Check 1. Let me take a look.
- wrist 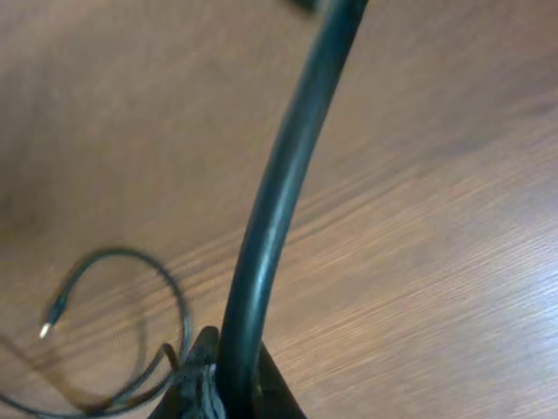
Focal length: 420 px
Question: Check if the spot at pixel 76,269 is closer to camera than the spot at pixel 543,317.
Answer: No

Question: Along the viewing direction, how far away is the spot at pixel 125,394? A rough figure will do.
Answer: ~36 cm

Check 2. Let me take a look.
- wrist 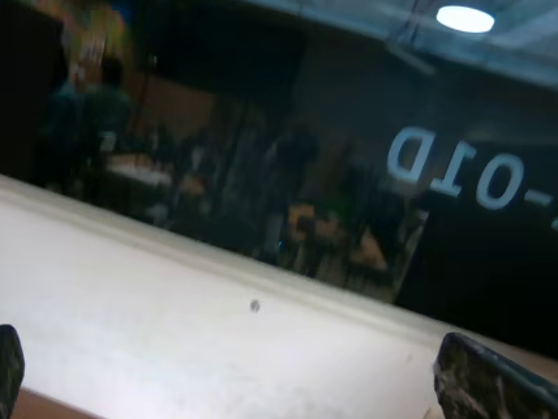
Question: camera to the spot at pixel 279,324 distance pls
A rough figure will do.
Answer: ~75 cm

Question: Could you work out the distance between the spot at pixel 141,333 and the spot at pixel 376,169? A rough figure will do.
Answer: ~52 cm

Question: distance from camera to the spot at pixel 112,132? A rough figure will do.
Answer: ~78 cm

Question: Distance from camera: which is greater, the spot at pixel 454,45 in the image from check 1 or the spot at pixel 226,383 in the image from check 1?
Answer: The spot at pixel 454,45 in the image from check 1

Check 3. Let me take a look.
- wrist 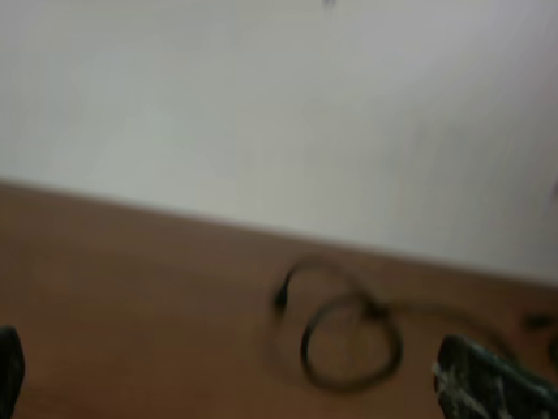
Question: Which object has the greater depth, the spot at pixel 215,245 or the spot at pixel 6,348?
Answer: The spot at pixel 215,245

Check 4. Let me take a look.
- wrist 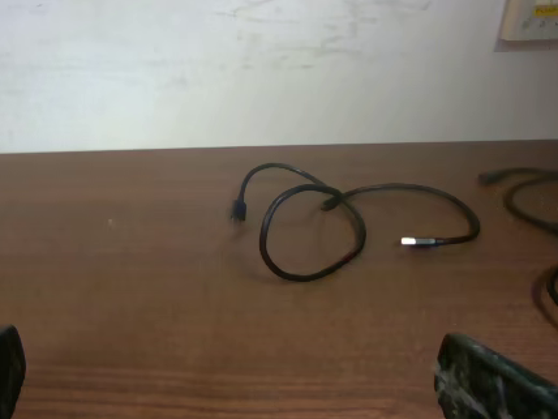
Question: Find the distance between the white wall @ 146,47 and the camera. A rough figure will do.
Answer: ~54 cm

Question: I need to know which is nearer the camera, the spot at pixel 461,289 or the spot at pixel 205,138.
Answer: The spot at pixel 461,289

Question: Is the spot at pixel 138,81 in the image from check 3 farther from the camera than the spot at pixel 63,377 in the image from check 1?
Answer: Yes

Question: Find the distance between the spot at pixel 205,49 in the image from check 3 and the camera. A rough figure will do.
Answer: ~56 cm

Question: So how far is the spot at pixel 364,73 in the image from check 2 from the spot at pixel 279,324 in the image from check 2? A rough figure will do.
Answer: ~46 cm

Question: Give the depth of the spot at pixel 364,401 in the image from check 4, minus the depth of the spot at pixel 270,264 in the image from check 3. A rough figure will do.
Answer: -28 cm

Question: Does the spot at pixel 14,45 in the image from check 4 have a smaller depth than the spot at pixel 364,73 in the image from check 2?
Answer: Yes

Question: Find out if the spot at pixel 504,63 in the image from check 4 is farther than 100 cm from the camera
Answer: No

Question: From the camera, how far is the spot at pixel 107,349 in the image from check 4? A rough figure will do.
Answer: ~30 cm

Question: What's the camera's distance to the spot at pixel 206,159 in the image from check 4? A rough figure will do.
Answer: ~58 cm

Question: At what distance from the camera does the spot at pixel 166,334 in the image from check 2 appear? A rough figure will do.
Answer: ~76 cm

